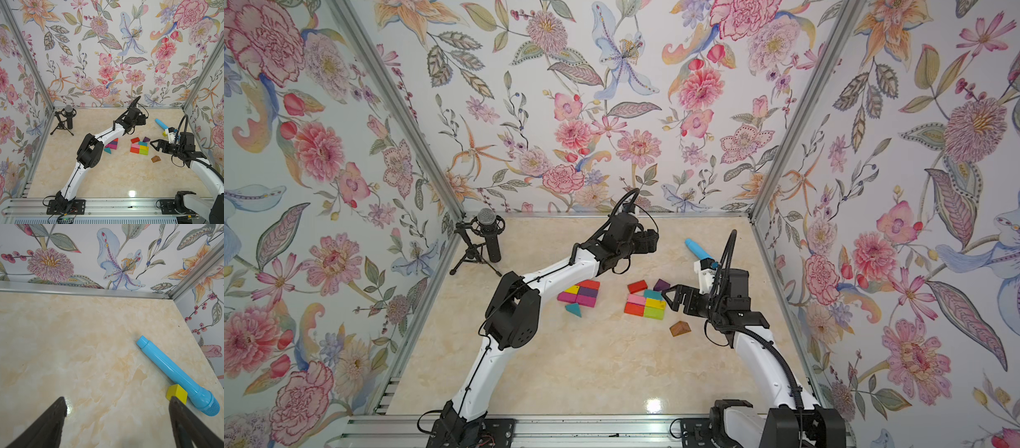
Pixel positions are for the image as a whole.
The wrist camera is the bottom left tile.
Input: How deep is the adjacent blue tube at (174, 371) relative to the fingertips, in the gripper's pointing direction?
(A) 738 mm
(B) 158 mm
(C) 342 mm
Output: B
Input: lateral offset of the adjacent blue tube at (174, 371) from the gripper fingers?
(A) left by 128 mm
(B) right by 128 mm
Output: B
